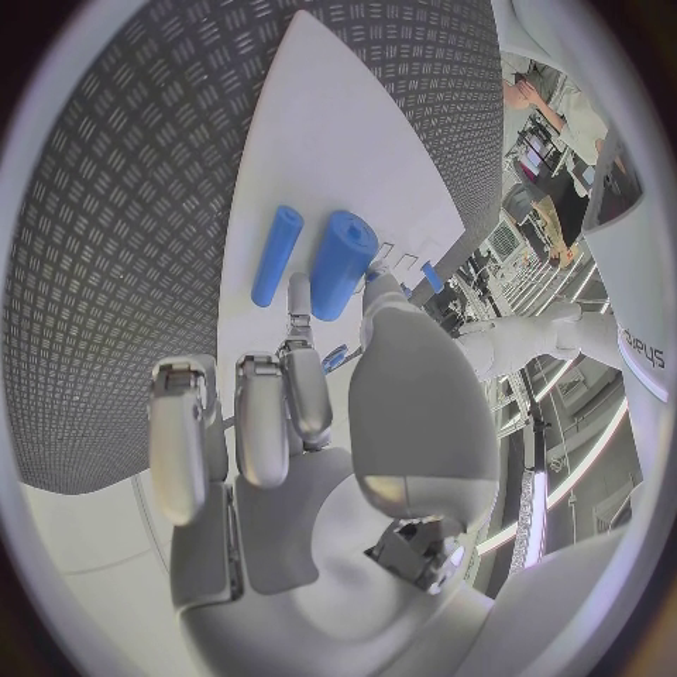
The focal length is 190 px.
Can you estimate how far pixel [477, 200] is from the thin rod located at [275, 254]? Tell me briefly.

Around 324 mm, point to point.

Please tell me whether the thin rod located at [275, 254] or pixel [226, 185] is farther from the camera. Tell me briefly.

The thin rod located at [275, 254] is more distant.

Taking depth into account, what's the distance between pixel [226, 185] and pixel [425, 144]? Tell me briefly.

My estimate is 131 mm.

what is distance of pixel [334, 140] to the camera
Tell me briefly.

The camera is 73 mm from pixel [334, 140].

Which is farther from the spot the photo was taken from, pixel [216, 353] or pixel [477, 200]? Tell me briefly.

Pixel [477, 200] is further away.

what is the distance from camera to pixel [411, 219] minus the distance to pixel [425, 144]
Tell me briefly.

Roughly 61 mm.

